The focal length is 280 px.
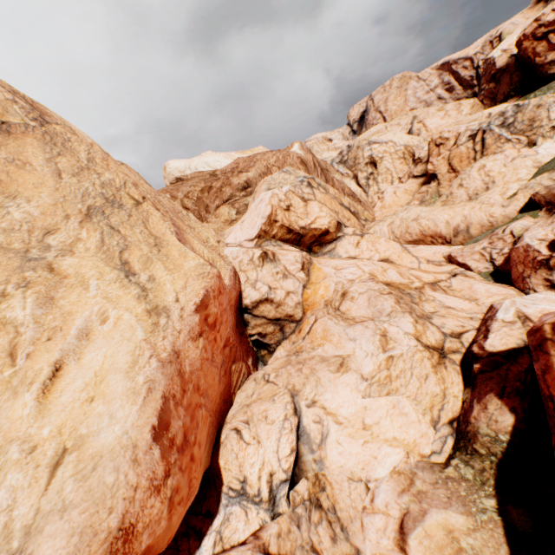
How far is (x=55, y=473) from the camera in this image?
4.15 m

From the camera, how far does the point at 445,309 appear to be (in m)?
10.4

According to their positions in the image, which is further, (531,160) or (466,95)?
(466,95)

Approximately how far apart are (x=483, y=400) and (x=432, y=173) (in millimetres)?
31990

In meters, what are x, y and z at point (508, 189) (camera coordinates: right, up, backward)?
(11.75, 4.48, -14.11)

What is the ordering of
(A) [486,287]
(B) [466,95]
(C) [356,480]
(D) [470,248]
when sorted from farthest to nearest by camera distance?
(B) [466,95]
(D) [470,248]
(A) [486,287]
(C) [356,480]

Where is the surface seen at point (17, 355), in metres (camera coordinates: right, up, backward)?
(-4.90, -1.47, -5.24)

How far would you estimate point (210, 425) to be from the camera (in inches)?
333

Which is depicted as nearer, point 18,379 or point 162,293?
point 18,379

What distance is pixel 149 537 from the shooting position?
4535 millimetres

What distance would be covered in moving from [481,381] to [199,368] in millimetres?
7795

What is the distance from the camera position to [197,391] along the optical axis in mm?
7348

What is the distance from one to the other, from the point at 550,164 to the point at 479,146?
18124 mm

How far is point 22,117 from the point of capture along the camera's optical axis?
1157cm

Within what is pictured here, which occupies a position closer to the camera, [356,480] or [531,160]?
[356,480]

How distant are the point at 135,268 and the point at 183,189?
1564 cm

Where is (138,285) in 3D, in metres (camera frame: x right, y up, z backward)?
(-3.67, -0.22, -7.32)

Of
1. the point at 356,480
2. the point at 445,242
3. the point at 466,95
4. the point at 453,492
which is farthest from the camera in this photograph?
the point at 466,95

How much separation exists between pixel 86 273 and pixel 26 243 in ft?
6.53

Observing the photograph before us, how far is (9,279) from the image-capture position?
6.19 meters

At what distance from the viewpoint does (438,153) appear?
33.3m

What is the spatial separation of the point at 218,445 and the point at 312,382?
347 centimetres

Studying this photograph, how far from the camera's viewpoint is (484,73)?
6456cm
